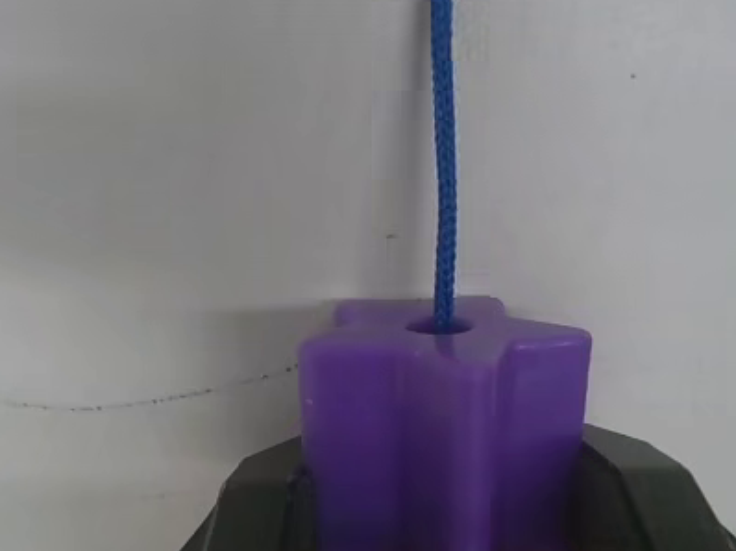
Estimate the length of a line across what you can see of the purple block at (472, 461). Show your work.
Actual size ≈ 3.1 cm
Edge pixels: (307, 461), (572, 461)
Size in pixels = 572 - 307 = 265 px
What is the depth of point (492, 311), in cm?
9.5
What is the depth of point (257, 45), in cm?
9.2
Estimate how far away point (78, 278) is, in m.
0.10
